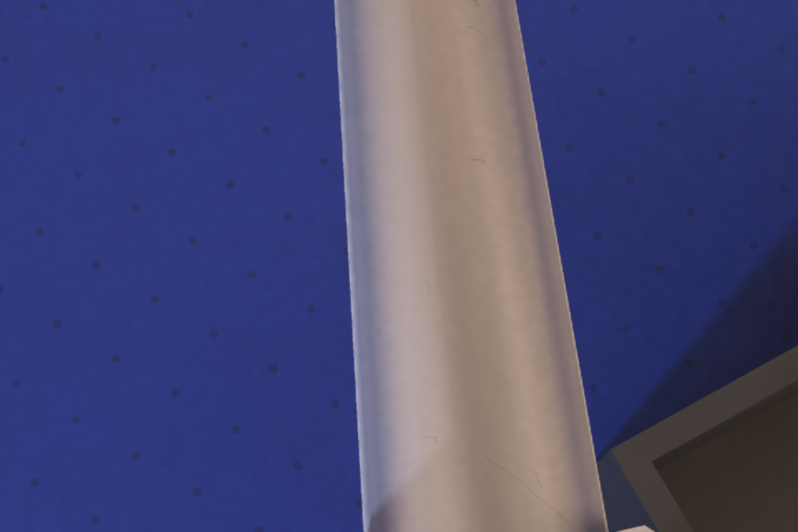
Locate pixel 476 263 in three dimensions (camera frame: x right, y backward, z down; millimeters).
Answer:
(15, -261, 0)

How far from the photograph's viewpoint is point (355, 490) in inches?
29.93

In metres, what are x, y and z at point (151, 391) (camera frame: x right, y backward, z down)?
(-0.144, -0.777, 0.073)

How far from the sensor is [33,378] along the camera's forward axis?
780 millimetres

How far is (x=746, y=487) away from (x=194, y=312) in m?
0.335

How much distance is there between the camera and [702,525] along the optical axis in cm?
75.0

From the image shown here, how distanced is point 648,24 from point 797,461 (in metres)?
0.284

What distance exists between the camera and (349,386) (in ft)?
2.549

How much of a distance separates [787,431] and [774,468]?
0.076ft

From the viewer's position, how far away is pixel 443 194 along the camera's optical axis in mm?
272

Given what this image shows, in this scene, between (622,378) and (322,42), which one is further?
(322,42)

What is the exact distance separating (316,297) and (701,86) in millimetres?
272

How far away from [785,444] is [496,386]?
56.3 centimetres

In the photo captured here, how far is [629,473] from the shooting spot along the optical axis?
593 millimetres

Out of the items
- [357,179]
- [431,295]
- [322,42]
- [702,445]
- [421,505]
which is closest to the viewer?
[421,505]

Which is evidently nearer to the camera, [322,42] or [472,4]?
[472,4]

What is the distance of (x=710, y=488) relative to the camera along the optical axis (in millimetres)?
756

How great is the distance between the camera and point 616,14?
84.2cm

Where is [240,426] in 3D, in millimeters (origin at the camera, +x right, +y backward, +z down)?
(-91, -771, 93)

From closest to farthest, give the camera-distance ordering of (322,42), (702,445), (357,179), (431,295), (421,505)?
(421,505)
(431,295)
(357,179)
(702,445)
(322,42)

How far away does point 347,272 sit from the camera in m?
0.796

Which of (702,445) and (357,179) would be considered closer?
(357,179)

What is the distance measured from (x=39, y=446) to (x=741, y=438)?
40.2 centimetres
